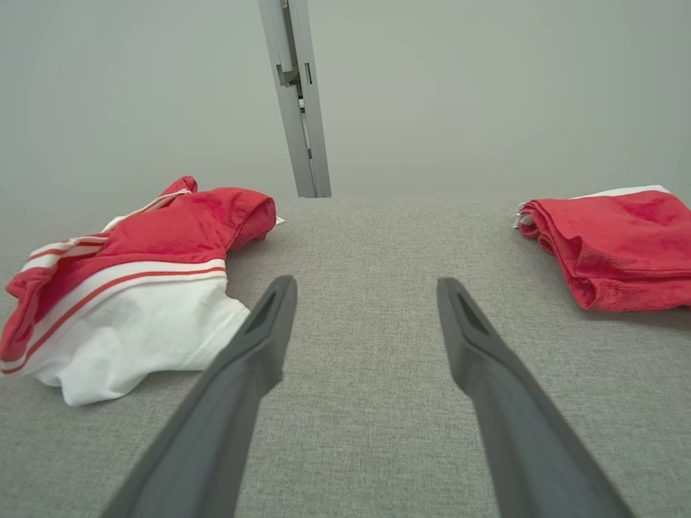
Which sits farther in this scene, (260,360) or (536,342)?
(536,342)

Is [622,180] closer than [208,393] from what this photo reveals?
No

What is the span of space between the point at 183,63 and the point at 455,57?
50.3 centimetres

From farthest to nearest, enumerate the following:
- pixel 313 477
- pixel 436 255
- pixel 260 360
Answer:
pixel 436 255 → pixel 313 477 → pixel 260 360

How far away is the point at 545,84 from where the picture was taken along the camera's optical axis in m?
0.614

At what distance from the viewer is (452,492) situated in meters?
0.165

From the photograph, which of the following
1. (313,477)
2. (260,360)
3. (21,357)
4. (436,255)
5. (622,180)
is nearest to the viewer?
(260,360)

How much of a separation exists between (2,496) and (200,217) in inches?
7.98

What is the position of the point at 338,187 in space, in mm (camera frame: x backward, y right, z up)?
(-771, -15, 156)

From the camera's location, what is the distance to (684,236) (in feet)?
0.757

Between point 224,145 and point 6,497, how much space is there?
2.221ft

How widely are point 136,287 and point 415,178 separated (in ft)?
2.013

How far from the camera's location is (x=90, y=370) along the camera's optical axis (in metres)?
0.218

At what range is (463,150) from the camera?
0.696 meters

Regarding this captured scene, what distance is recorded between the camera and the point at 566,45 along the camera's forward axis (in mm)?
577

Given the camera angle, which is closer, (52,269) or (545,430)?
(545,430)

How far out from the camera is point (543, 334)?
23.0cm

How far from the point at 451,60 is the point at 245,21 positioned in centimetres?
36.9

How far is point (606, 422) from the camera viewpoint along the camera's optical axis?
18.1cm

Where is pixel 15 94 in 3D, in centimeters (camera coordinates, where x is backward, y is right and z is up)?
(-73.4, -70.6, 35.2)

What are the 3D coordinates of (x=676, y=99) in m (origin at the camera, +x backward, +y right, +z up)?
(-0.595, 0.593, 0.285)

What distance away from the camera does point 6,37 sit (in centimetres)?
66.8

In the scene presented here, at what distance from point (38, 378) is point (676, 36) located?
3.044 feet
